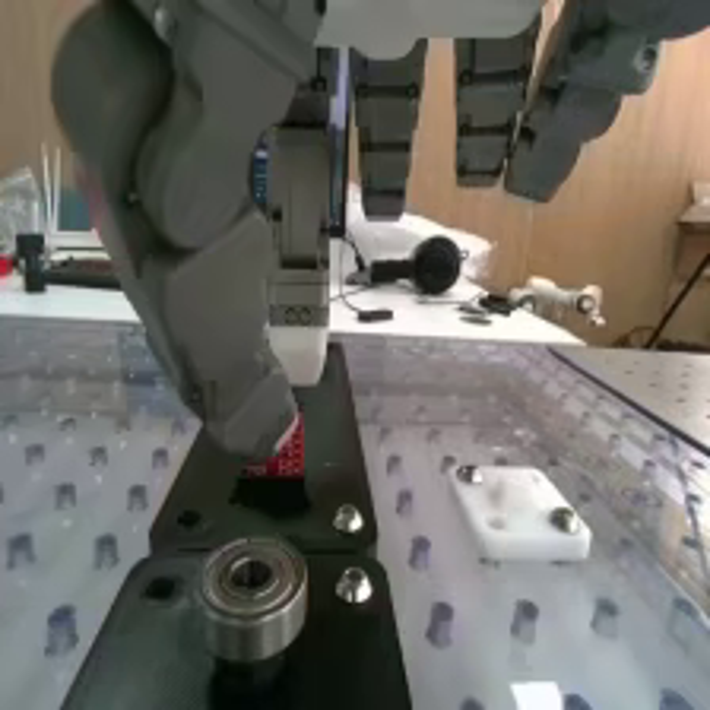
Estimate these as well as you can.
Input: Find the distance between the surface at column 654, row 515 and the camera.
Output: 6.8 in
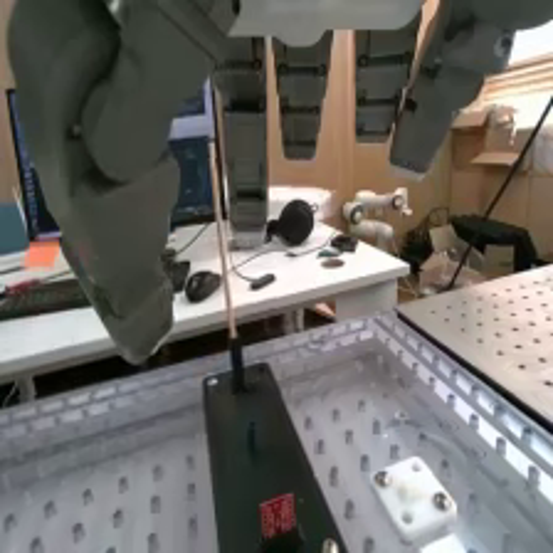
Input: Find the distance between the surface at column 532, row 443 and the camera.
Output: 9.8 in
